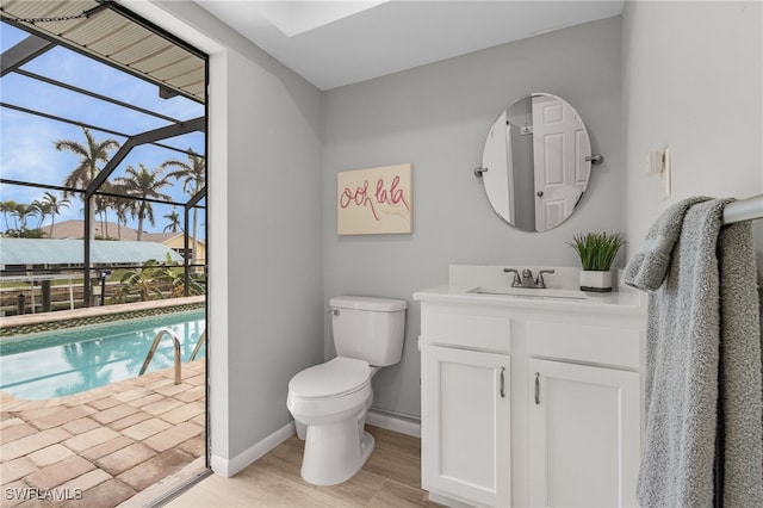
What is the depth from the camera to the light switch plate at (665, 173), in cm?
99.7
